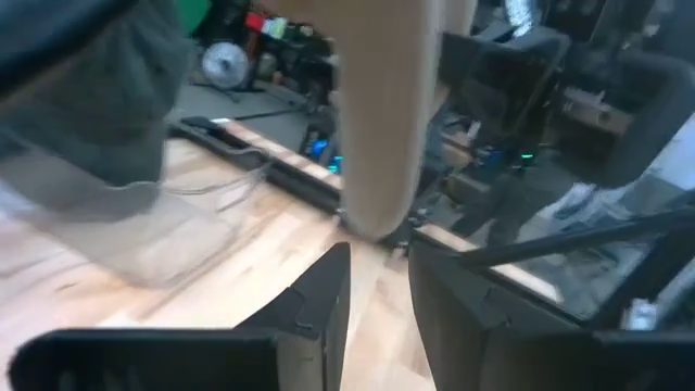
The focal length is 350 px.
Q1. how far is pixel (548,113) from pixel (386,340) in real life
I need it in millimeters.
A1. 269 millimeters

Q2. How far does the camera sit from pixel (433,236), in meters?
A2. 0.636 meters

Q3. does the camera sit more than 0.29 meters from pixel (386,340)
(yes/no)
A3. yes

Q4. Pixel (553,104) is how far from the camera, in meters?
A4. 0.195 meters

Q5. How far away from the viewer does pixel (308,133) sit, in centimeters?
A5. 260.3 centimeters

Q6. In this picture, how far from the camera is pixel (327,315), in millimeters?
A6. 63 millimeters

